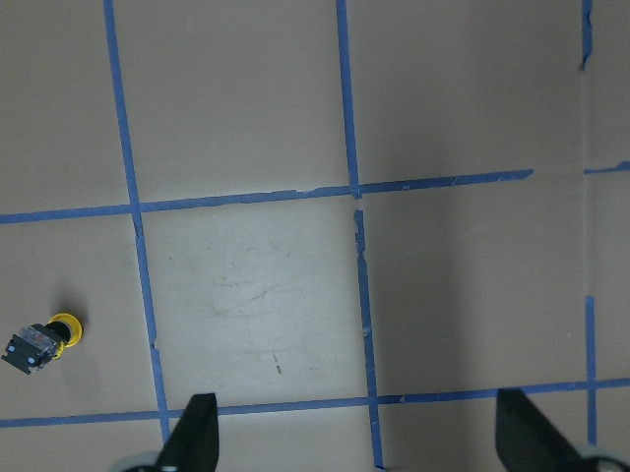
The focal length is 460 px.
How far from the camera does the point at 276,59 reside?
47.6 cm

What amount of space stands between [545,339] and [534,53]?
30.4 centimetres

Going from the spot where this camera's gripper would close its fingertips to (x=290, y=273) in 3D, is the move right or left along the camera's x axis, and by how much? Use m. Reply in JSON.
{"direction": "left", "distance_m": 0.042}

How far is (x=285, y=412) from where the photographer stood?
0.53 meters

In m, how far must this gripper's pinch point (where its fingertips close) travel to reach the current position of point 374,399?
0.38

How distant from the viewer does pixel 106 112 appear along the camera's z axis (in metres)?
0.49

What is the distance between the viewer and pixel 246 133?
487 millimetres

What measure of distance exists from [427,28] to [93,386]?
1.783ft

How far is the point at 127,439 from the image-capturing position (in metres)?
0.54

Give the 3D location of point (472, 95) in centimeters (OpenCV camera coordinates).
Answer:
(16.0, -14.7, 47.3)

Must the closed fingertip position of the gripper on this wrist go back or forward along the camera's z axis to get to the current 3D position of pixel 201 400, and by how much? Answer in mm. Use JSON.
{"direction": "back", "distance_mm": 21}

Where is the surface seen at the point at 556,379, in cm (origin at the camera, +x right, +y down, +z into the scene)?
(26.6, 15.7, 50.7)

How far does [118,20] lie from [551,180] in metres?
0.48

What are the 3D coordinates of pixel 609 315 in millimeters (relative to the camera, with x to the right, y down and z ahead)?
(318, 84, 496)

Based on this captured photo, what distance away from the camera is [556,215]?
484mm

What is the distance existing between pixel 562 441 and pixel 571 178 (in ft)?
1.43

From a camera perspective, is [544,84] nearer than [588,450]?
Yes

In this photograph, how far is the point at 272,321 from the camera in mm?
512

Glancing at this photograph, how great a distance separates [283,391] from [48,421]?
0.927 feet

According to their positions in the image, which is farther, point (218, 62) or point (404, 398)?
point (404, 398)

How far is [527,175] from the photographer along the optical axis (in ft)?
1.58

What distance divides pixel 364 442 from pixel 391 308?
16.1 centimetres

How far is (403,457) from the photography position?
0.53 m

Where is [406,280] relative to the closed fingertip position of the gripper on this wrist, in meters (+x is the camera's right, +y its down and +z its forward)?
(0.084, -0.011, 0.340)

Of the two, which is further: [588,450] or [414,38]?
[588,450]
